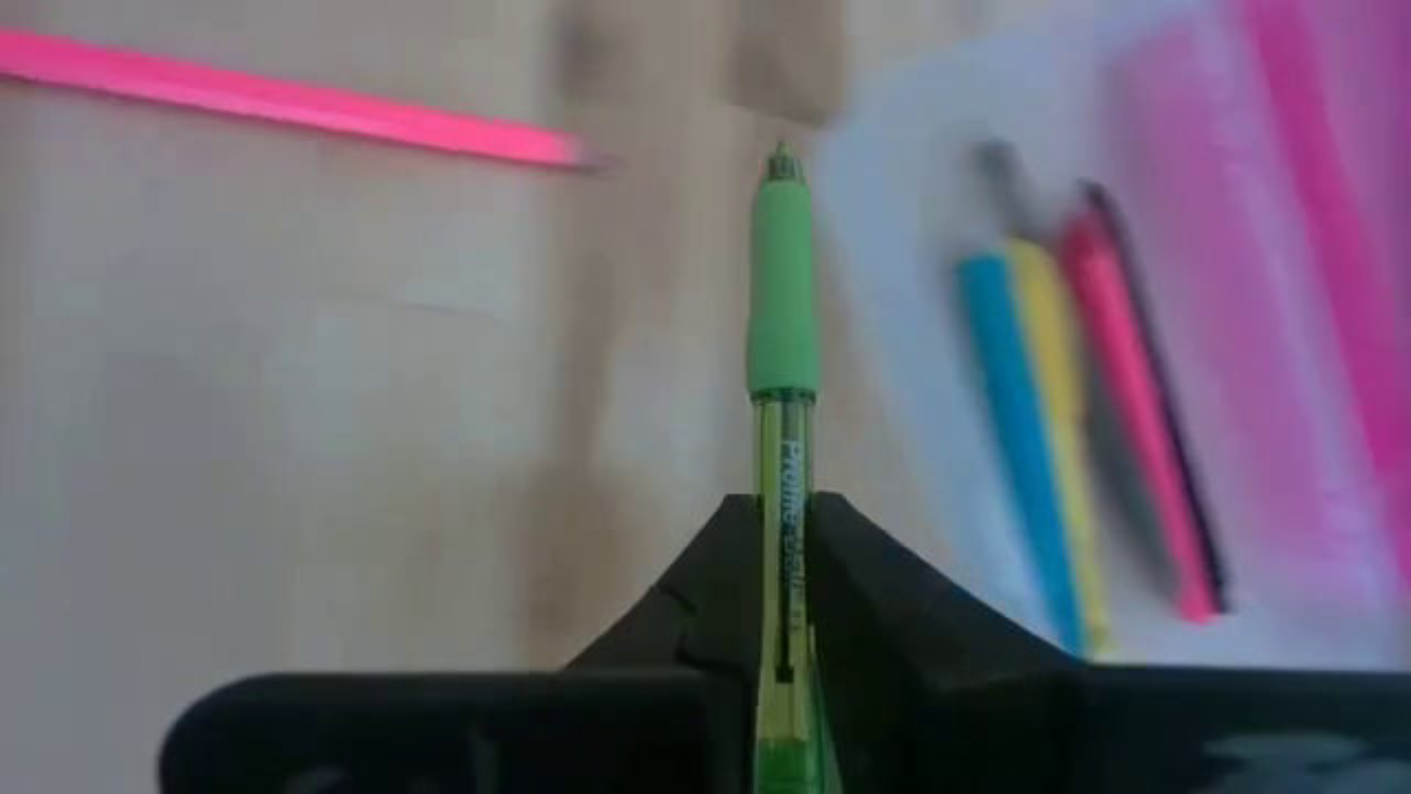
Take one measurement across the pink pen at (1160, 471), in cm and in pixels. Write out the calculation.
Actual size ≈ 13.1 cm
Opposite edges: (1077, 222), (1209, 618)
Size in the image = √((1209 - 1077)² + (618 - 222)²) = 417 px
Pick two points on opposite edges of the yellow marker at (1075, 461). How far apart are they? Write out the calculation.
Actual size ≈ 11.8 cm
Opposite edges: (1031, 244), (1109, 627)
Size in the image = √((1109 - 1031)² + (627 - 244)²) = 391 px
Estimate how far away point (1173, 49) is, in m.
0.204
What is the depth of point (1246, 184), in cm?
20.5
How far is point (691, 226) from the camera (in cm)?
17.1
